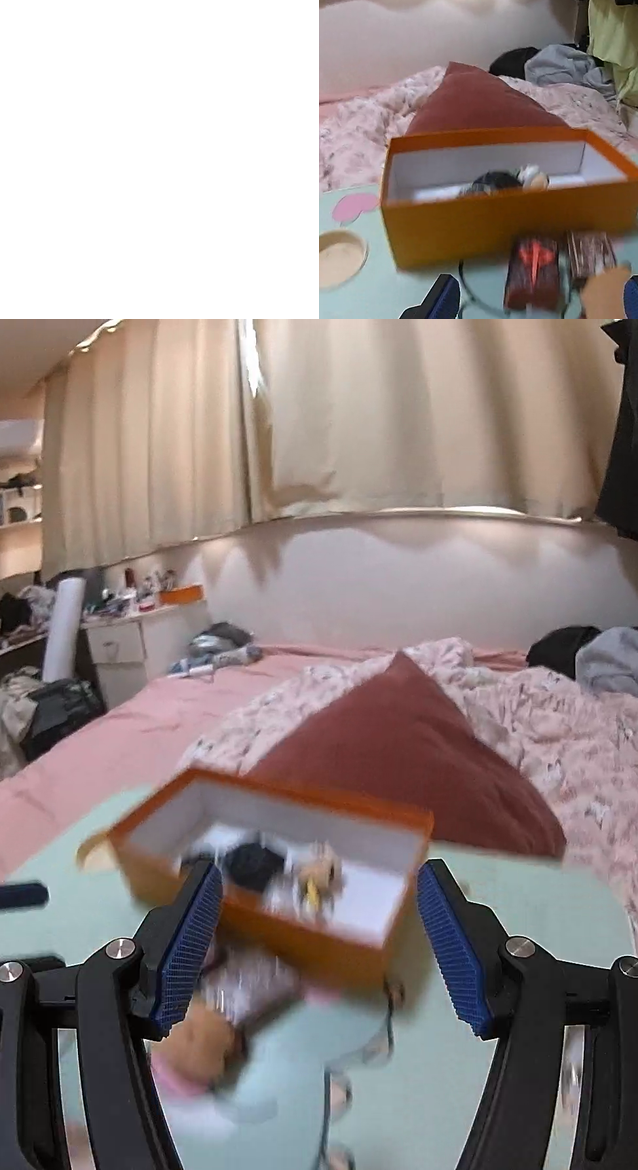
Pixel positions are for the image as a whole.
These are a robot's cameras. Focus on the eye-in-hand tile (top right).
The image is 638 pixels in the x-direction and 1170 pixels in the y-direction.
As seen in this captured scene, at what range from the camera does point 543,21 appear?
1.39 meters

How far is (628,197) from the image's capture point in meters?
0.24

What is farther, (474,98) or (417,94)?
(417,94)

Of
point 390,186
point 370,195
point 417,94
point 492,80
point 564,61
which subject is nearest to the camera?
point 390,186

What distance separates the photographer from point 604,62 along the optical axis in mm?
1210

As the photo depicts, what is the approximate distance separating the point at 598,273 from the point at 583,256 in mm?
21

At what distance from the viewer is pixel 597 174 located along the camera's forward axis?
0.33m

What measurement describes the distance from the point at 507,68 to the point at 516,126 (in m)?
1.01

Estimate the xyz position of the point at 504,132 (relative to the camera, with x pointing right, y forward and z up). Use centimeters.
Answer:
(2.8, 32.7, 3.0)

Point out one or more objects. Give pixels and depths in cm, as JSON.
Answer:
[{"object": "orange box", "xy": [513, 229], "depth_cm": 22.8}, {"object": "tan soft toy", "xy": [607, 304], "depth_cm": 15.6}]

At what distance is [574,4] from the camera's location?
4.494ft

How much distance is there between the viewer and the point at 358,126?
82.6 centimetres

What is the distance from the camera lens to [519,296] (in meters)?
0.18

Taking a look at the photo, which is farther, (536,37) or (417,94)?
(536,37)

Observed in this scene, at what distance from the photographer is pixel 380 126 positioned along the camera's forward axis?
0.86m

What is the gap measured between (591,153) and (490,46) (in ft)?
4.02

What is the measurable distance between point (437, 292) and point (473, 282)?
0.13 metres

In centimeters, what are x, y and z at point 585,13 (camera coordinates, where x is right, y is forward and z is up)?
(52.2, 134.4, 80.8)
